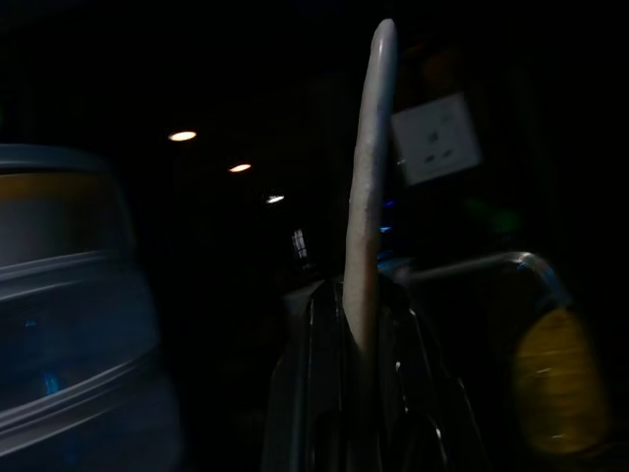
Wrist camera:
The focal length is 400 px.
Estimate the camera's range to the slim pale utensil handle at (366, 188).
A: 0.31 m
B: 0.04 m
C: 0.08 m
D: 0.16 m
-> C
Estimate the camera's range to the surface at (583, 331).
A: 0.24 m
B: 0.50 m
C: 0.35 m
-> C
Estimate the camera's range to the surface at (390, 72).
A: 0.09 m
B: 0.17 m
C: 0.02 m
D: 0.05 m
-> A
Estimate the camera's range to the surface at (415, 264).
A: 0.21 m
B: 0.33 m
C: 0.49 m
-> B
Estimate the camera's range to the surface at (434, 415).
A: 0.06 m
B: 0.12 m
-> A
